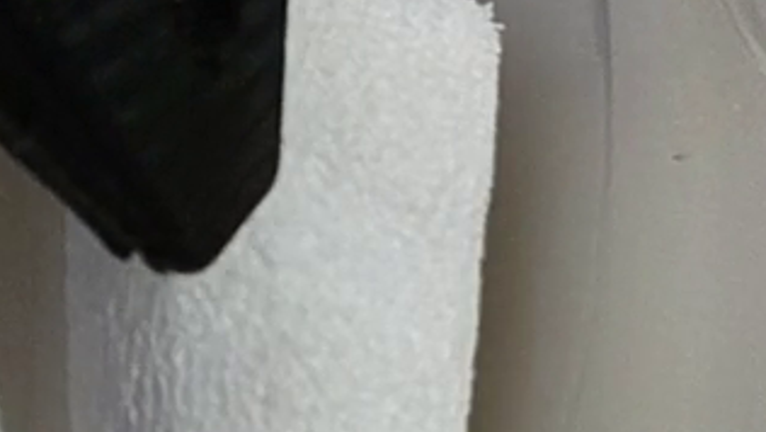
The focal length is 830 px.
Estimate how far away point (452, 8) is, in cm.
8.0
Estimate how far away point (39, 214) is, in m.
0.10
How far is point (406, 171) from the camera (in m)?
0.08
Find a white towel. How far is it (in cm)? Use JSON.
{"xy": [272, 401], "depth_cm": 7.6}
